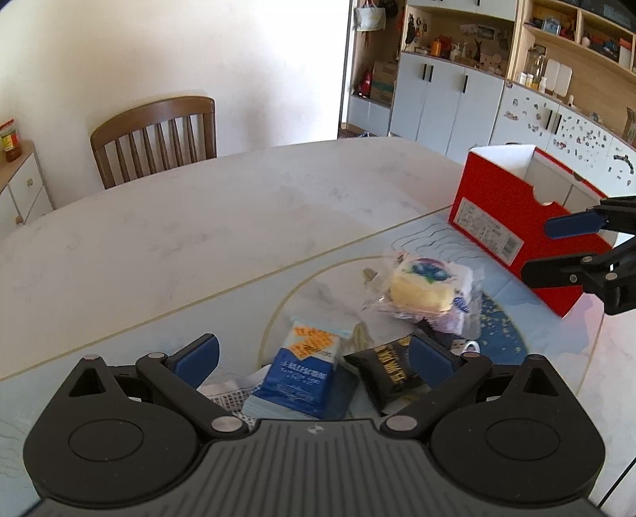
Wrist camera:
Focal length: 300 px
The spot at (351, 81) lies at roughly 260.7cm from the camera.
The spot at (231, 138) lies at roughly 107.0cm from the camera.
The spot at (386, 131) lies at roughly 254.1cm from the camera.
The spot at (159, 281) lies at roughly 26.2cm from the camera.
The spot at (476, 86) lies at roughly 158.9cm from the camera.
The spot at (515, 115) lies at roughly 144.1cm from the camera.
